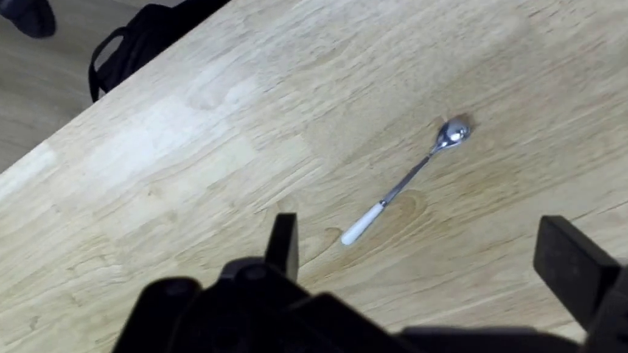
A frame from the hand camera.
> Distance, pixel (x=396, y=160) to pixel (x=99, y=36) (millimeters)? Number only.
1103
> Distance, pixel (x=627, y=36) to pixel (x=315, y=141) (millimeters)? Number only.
282
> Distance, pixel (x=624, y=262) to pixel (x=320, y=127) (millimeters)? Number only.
319
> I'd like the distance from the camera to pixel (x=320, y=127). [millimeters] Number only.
442
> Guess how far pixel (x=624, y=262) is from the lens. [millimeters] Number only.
411
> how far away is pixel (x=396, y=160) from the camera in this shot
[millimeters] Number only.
433
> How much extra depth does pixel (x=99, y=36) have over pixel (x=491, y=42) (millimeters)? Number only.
861
